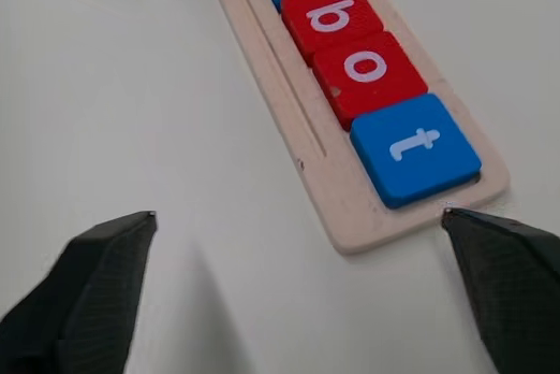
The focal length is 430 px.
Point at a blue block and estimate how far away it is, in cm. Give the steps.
Pixel: (415, 153)
Edges: (366, 167), (460, 131)
Size in the image = sqrt((460 - 366)**2 + (167 - 131)**2) = 101 px
Physical size ~ 3.1 cm
Depth = focal length * physical size / size in the image = 430 * 3.1 / 101 = 13.2 cm
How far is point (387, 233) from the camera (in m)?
0.125
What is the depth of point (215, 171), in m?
0.149
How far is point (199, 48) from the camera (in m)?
0.173
